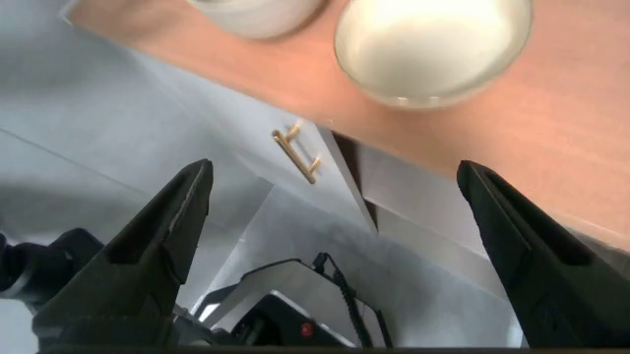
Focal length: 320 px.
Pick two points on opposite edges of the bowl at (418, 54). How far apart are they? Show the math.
Actual size ≈ 14.6 cm
Edge pixels: (336, 54), (518, 54)
Size in pixels = 518 - 336 = 182 px
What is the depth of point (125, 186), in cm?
62.9
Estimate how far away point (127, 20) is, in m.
0.48
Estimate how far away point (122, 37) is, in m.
0.46
